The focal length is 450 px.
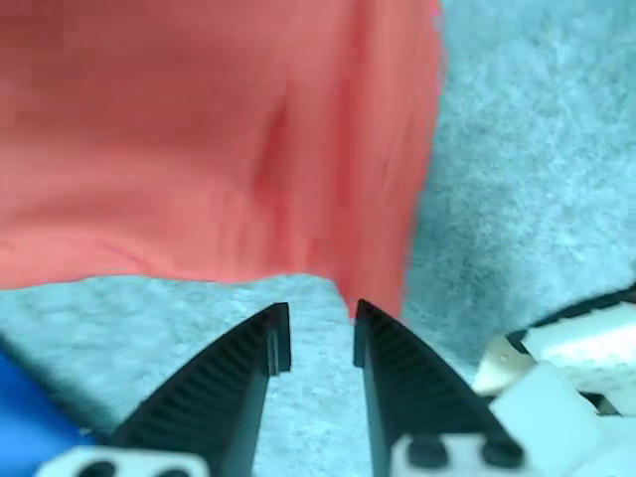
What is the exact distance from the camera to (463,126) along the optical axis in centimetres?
17.7

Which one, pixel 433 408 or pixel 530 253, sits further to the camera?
pixel 530 253

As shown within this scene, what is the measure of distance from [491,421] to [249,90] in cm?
13.3

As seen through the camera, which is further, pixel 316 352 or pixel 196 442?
pixel 316 352

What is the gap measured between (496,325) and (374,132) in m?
0.116

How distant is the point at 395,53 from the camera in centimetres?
16.2

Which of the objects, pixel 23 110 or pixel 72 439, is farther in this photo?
pixel 72 439

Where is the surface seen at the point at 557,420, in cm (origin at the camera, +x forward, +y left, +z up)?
(18.8, -10.1, -7.5)

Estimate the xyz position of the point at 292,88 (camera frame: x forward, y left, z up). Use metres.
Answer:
(0.166, 0.009, 0.056)

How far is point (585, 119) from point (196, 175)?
0.156 m

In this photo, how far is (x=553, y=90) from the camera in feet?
0.568

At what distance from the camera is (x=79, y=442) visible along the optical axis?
198 mm

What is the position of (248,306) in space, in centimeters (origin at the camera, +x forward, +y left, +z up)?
(20.7, 3.1, -3.1)

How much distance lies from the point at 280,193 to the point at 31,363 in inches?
5.72

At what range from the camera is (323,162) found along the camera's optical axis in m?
0.179

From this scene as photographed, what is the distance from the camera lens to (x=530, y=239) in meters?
0.201

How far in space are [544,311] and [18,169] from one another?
0.236 m

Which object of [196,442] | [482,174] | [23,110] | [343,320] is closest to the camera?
[196,442]

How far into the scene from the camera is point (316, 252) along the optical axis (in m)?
0.196

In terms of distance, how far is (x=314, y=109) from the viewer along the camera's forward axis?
6.69 inches

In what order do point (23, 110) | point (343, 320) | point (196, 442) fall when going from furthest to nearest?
point (343, 320) → point (23, 110) → point (196, 442)

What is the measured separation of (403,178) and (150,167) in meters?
0.101

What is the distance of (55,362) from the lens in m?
0.213
